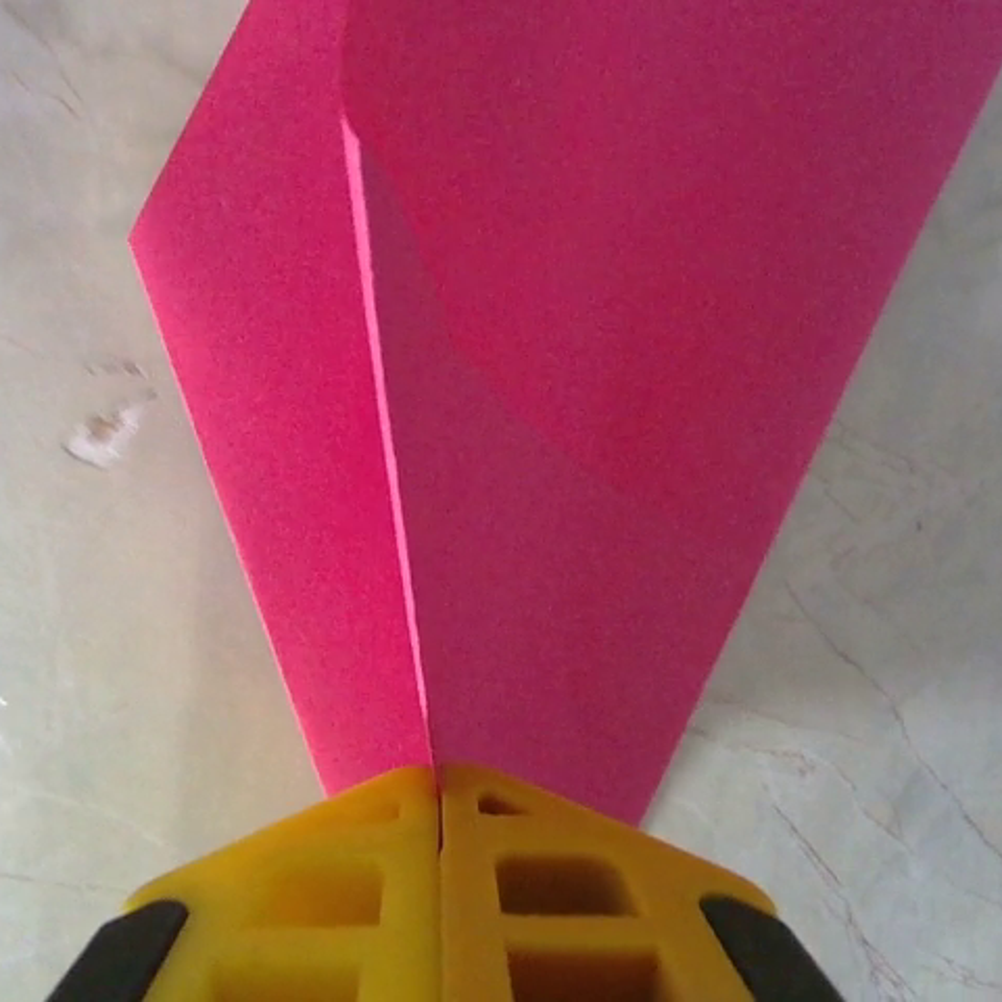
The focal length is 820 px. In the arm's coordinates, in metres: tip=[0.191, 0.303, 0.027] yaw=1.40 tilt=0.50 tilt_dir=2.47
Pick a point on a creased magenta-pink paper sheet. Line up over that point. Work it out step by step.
Creased magenta-pink paper sheet: pixel (516, 280)
Going straight down, the gripper lands at: (409, 768)
Gap right in the picture ≈ 0.012 m
Gap up in the picture ≈ 0.062 m
Picture right, in the arm's axes = (cos(yaw), sin(yaw)) = (cos(1.40), sin(1.40)) = (0.170, 0.985)
Picture up, in the arm's axes = (-sin(yaw), cos(yaw)) = (-0.985, 0.170)
Move = gap right · picture right + gap up · picture up = 0.012 · (0.170, 0.985) + 0.062 · (-0.985, 0.170) = (-0.059, 0.022) m
Goal = tip + move = (0.191, 0.303) + (-0.059, 0.022) = (0.132, 0.325) m
Length of the move = √((-0.059)² + 0.022²) = 0.063 m
Already lined up (within 0.02 m)? 0.063 ≥ 0.02, so no
